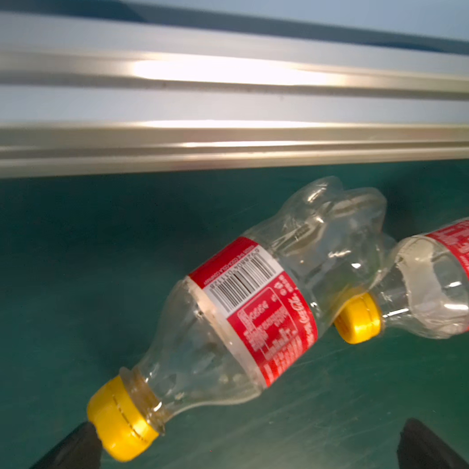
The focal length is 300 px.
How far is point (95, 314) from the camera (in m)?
0.157
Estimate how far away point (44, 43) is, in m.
0.094
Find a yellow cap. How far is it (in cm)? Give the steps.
Pixel: (125, 432)
Edge pixels: (97, 391), (140, 453)
Apparent span = √((140 - 97)² + (453 - 391)²) = 75 px
Physical span ≈ 3.0 cm
Distance from the camera = focal length · physical span / apparent span = 300 · 3.0 / 75 = 12.0 cm
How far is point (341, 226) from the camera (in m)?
0.141
